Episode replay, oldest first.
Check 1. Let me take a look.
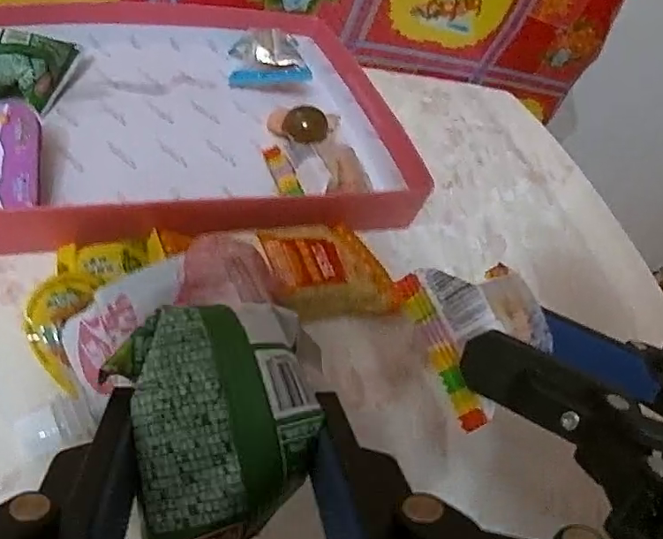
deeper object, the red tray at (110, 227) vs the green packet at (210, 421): the red tray
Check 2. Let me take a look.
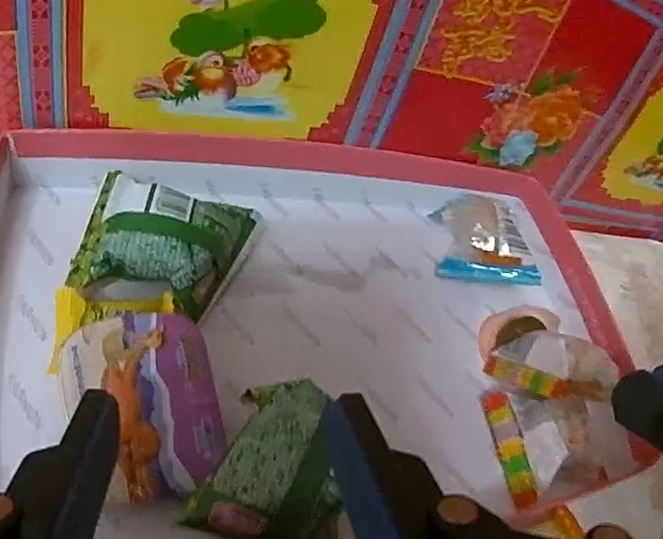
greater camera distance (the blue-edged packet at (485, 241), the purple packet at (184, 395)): the blue-edged packet
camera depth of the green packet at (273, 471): 147 millimetres
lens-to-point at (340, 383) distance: 212 millimetres
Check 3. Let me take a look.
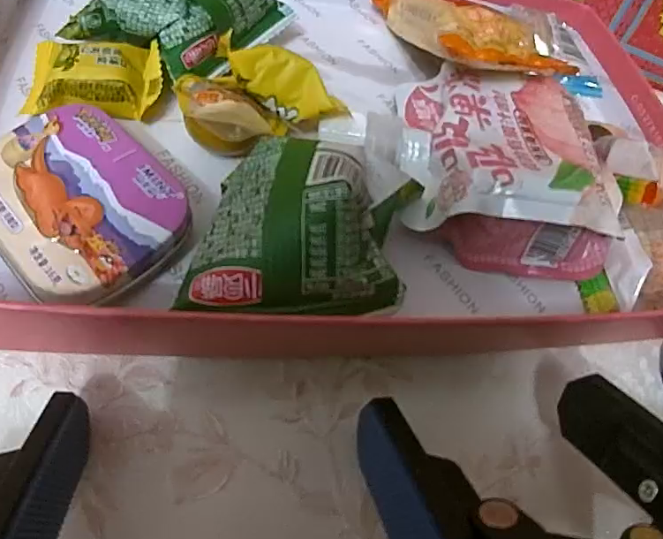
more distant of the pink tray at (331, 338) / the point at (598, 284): the point at (598, 284)
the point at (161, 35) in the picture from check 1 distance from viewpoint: 321 millimetres
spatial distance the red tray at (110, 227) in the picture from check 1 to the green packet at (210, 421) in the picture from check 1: 133 millimetres
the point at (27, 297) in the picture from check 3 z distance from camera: 126 millimetres
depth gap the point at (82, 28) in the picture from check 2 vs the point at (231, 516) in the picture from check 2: 39 millimetres
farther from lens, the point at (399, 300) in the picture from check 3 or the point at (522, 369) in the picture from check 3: the point at (522, 369) in the picture from check 3
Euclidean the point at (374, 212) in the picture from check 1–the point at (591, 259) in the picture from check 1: 182 millimetres
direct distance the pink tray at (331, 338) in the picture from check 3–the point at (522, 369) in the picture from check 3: 71 millimetres
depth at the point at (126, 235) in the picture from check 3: 124 millimetres
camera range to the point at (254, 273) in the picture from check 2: 231 millimetres
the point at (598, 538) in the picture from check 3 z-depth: 136 millimetres
